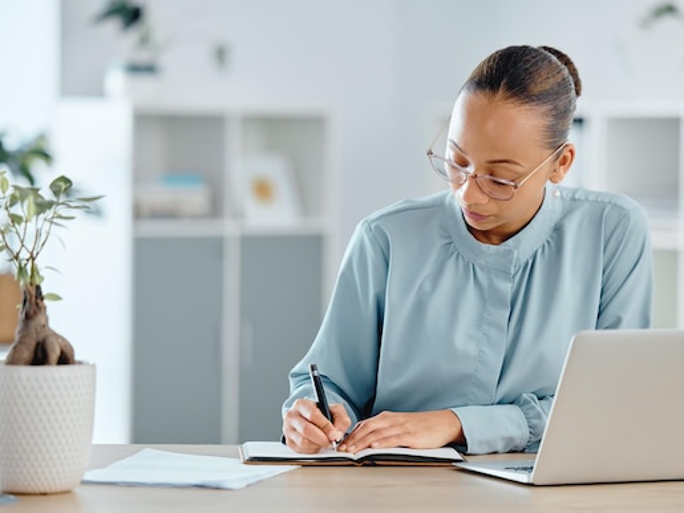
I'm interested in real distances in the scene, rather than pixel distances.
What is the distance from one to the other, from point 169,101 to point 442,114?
42.8 inches

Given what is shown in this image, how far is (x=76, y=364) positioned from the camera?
1.60 meters

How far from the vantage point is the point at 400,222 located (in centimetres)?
216

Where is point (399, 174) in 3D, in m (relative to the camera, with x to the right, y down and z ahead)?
(0.24, -0.35, 5.53)

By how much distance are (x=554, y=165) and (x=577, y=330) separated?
0.27 meters

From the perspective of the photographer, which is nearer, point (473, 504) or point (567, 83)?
point (473, 504)

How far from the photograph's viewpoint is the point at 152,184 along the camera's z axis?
491cm

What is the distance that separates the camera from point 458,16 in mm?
5343

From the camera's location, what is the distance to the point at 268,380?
4901 mm

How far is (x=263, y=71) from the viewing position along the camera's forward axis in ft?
17.8

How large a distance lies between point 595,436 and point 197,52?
395cm

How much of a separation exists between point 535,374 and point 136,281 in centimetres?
287

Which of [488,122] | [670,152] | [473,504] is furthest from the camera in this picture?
[670,152]

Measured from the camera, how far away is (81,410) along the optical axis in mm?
1590

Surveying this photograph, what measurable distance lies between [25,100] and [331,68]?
4.29ft

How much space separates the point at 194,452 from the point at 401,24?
12.7 ft

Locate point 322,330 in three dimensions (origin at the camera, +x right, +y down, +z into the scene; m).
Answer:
(-0.03, 0.12, 2.15)

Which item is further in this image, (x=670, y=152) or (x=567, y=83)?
(x=670, y=152)

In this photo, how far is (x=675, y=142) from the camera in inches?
174

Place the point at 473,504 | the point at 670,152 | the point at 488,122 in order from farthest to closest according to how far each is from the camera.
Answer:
the point at 670,152 → the point at 488,122 → the point at 473,504

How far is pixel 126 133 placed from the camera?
4.76 meters

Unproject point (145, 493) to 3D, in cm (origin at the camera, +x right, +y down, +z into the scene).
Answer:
(-24, 29, 161)
